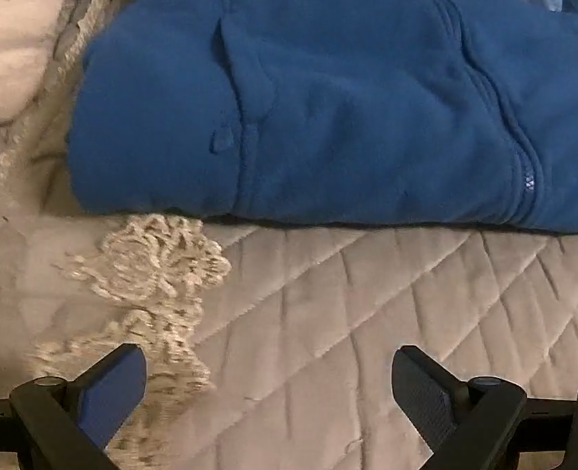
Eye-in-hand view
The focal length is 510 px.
Question: how far away is pixel 114,256 from the camera in this shot
Answer: It's about 0.267 m away.

Question: Which one is closer up, pixel 191,450 or pixel 555,293?
Answer: That's pixel 191,450.

Question: From the camera's point of view, which is nearer: pixel 282,407 or pixel 434,144?
Answer: Pretty sure it's pixel 282,407.

